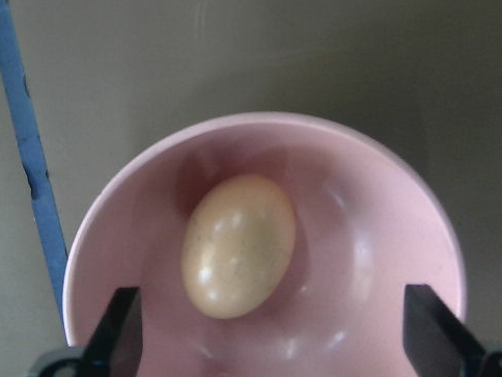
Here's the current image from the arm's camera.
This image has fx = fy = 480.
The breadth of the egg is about 4.2 cm.
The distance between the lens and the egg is 17.9 cm.
